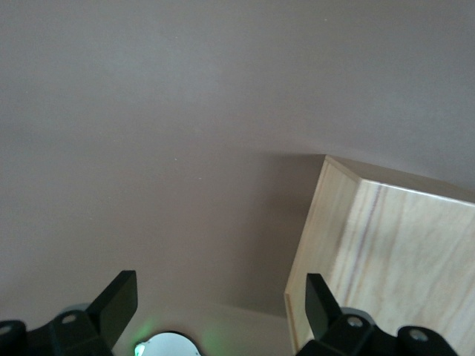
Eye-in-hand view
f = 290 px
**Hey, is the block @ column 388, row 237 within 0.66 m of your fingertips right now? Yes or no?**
Yes

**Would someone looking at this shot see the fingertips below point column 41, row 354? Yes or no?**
No

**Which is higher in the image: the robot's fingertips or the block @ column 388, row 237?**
The block @ column 388, row 237

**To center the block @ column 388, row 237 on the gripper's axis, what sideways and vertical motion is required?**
Right: 0.226 m, down: 0.042 m

